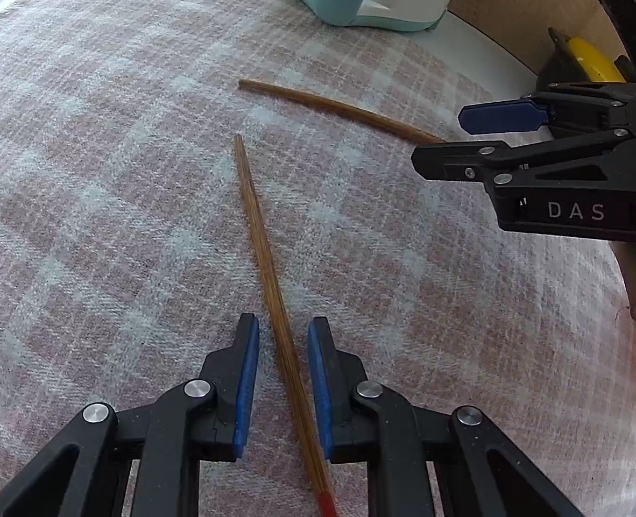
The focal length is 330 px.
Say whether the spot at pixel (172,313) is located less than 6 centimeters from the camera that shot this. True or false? False
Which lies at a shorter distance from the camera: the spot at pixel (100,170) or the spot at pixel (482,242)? The spot at pixel (100,170)
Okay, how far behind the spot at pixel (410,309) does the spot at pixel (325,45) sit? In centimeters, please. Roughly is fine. About 4 centimeters
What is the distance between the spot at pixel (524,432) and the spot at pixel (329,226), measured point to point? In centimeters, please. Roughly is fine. About 17 centimeters
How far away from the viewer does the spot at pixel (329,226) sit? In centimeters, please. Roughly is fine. About 15 centimeters
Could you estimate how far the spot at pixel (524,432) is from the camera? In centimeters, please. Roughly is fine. About 15 centimeters
